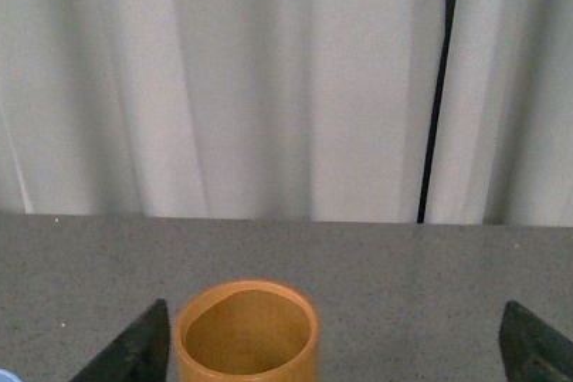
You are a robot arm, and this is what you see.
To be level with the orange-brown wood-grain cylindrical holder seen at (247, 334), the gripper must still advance 19 centimeters.
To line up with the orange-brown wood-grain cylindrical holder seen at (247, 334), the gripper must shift left.
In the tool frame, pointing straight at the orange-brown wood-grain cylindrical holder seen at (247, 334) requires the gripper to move down.
